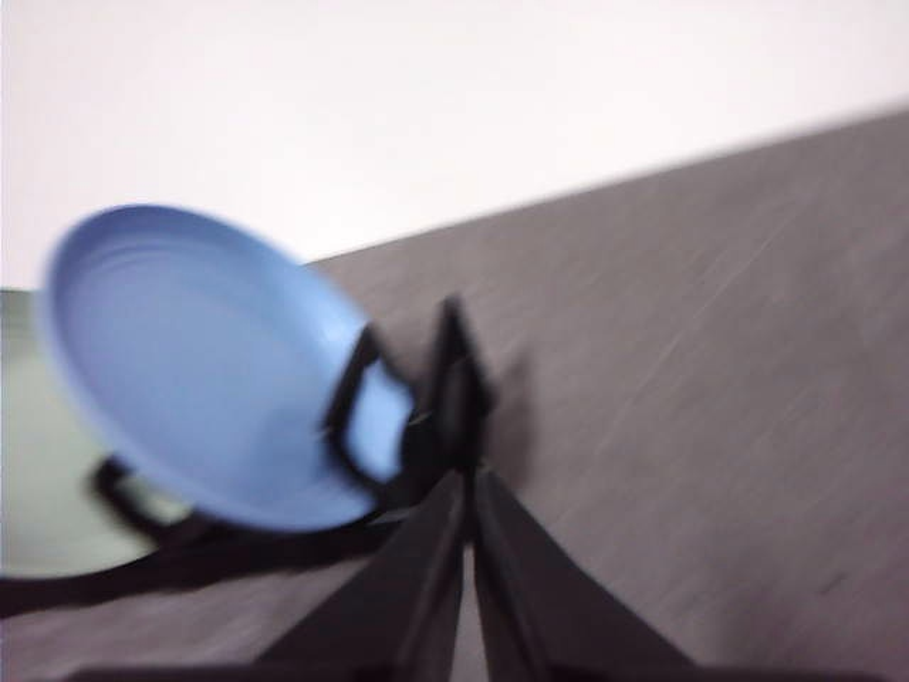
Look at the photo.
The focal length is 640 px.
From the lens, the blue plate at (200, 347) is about 34.8 cm away.
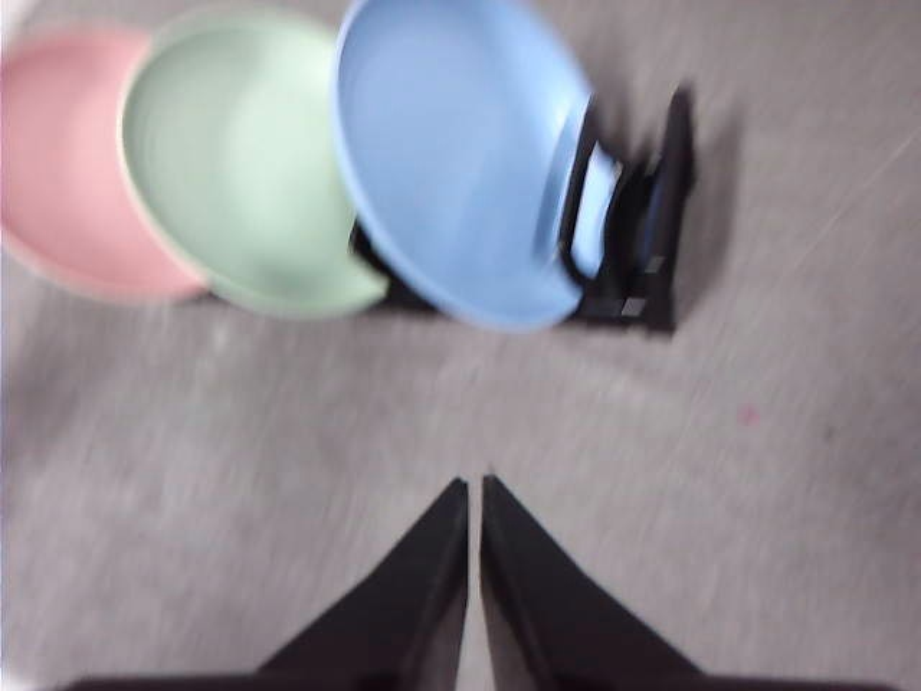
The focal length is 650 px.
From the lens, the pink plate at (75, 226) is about 44.1 cm away.
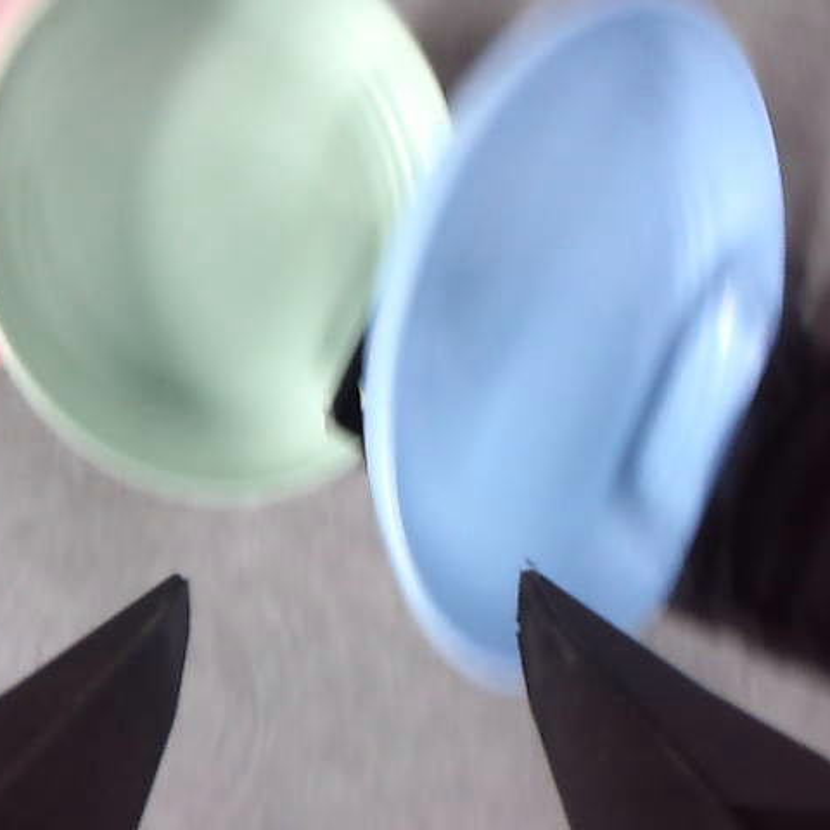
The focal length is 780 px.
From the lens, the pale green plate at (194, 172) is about 29.1 cm away.
